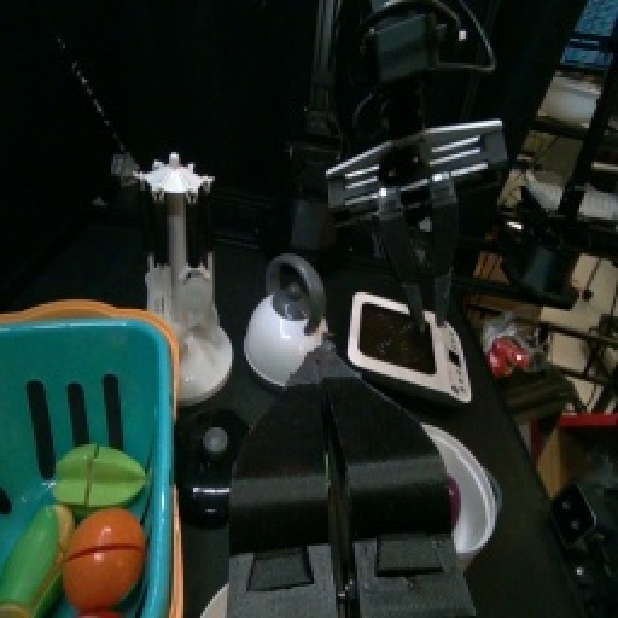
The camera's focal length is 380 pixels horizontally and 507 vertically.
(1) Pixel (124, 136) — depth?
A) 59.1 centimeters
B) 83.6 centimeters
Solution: B)
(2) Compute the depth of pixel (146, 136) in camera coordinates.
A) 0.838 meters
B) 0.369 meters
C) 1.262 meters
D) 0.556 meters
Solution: A)
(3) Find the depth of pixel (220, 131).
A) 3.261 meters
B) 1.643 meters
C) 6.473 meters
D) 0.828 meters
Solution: D)
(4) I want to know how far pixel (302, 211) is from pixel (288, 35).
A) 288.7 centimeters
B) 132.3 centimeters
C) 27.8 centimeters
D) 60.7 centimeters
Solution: C)
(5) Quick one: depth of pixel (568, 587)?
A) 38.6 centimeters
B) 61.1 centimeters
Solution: A)
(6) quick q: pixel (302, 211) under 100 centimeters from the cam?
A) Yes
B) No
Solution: A)
